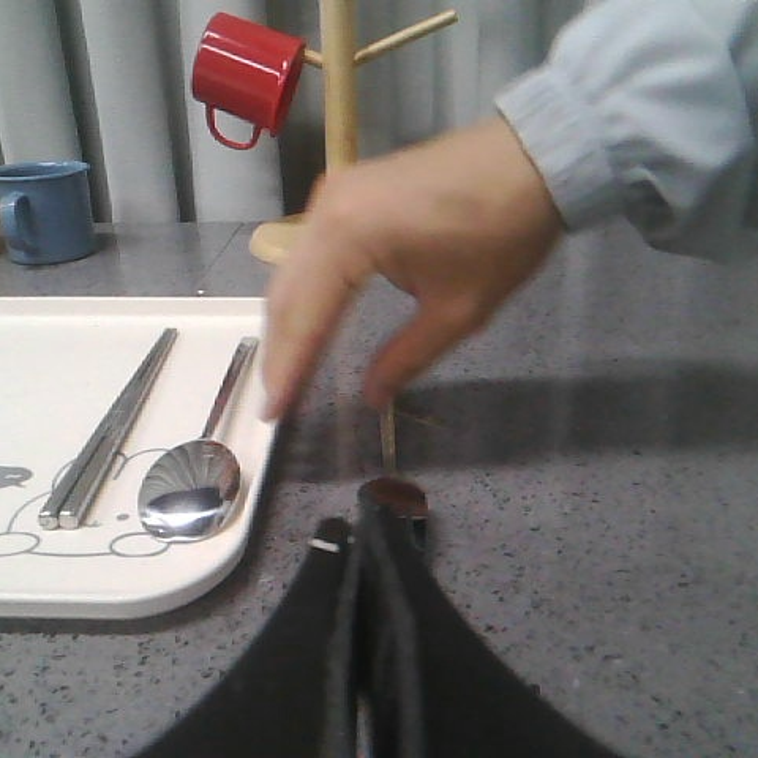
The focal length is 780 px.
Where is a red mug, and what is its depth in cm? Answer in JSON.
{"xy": [248, 63], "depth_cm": 56.1}
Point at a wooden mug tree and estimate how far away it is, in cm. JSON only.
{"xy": [273, 237], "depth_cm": 61.6}
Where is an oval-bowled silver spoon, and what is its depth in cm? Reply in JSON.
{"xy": [188, 490], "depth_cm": 28.4}
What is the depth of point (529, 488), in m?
0.297
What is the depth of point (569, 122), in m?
0.243
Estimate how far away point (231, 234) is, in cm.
66.4
